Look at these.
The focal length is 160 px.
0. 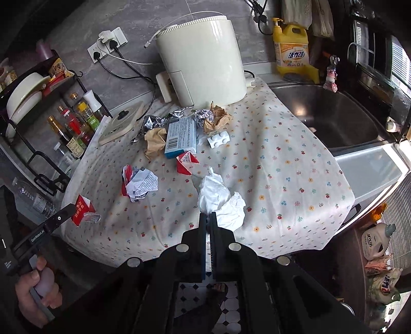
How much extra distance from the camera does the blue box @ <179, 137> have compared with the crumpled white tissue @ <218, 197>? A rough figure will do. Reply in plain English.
Compared with the crumpled white tissue @ <218, 197>, the blue box @ <179, 137> is farther from the lens by 19 cm.
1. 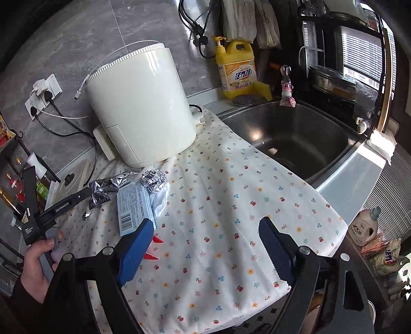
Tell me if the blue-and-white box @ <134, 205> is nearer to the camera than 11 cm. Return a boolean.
False
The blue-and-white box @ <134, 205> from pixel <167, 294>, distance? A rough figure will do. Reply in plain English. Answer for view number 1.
The actual distance between the blue-and-white box @ <134, 205> and pixel <167, 294> is close to 16 cm.
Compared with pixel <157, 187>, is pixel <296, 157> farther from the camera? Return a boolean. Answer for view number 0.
False
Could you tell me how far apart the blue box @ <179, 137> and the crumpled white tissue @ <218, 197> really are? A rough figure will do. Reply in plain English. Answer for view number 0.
The direct distance between the blue box @ <179, 137> and the crumpled white tissue @ <218, 197> works out to 23 cm.
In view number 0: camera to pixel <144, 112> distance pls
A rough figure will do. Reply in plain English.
Seen from the camera, pixel <144, 112> lies at a depth of 54 cm.
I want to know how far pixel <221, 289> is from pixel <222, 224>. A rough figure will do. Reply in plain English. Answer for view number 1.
Going straight from pixel <221, 289> to pixel <222, 224> covers 10 cm.
